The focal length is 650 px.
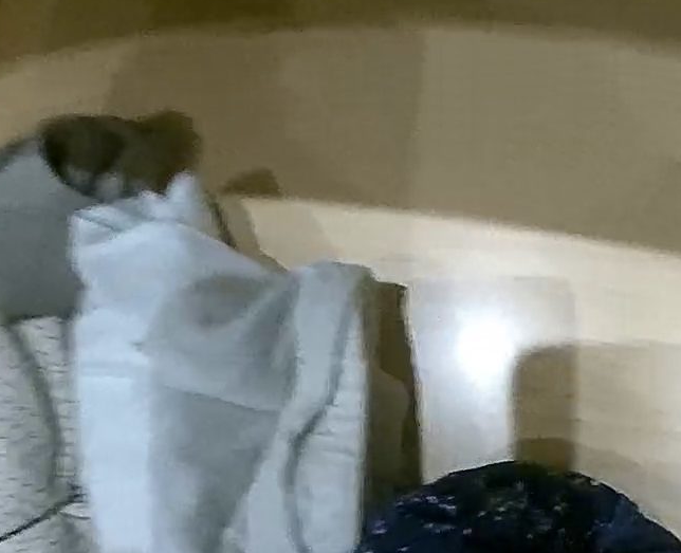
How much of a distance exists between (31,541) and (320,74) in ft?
0.490

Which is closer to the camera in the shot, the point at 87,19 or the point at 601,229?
the point at 601,229

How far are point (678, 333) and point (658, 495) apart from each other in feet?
0.128

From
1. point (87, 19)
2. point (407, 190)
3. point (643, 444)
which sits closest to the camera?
point (643, 444)

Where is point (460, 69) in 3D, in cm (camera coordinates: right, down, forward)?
(3.0, -5.8, 17.1)

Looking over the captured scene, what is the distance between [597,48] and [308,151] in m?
0.083

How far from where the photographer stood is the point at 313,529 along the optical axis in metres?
0.128

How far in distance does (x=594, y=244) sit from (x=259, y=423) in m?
0.088

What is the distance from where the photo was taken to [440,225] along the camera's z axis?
6.41 inches

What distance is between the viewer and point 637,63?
15.4 cm

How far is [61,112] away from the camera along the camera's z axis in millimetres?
226

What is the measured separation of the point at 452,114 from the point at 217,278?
7.3 cm

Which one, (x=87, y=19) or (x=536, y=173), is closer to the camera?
(x=536, y=173)

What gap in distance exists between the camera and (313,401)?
0.447 feet

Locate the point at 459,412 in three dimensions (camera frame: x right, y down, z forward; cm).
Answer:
(2.8, 3.3, 15.1)

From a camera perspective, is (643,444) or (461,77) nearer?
(643,444)

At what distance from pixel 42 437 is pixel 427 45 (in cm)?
14.7

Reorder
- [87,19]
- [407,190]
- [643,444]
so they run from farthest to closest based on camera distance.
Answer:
[87,19]
[407,190]
[643,444]

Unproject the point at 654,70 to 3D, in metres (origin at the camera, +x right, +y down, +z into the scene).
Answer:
(0.077, -0.058, 0.152)

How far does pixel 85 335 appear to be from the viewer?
0.489 feet

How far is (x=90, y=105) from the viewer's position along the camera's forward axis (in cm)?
22.1

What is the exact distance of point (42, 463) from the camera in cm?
15.7

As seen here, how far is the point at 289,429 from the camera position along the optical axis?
0.442 feet
